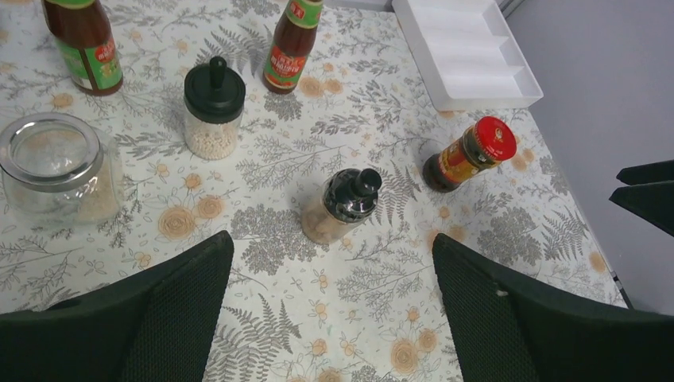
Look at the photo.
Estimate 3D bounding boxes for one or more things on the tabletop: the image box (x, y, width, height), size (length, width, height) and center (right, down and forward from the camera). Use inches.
glass shaker bottle: [184, 57, 62, 103], [2.3, 2.2, 5.5], [-5.5, -3.4, 15.2] in
glass shaker bottle: [301, 169, 81, 75], [2.2, 2.0, 5.7], [-0.1, 0.9, 15.5] in
clear glass jar: [184, 107, 59, 53], [2.3, 0.9, 3.1], [-5.8, -2.4, 16.0] in
clear glass jar: [300, 194, 64, 51], [2.3, 0.9, 3.2], [-0.7, 1.7, 16.4] in

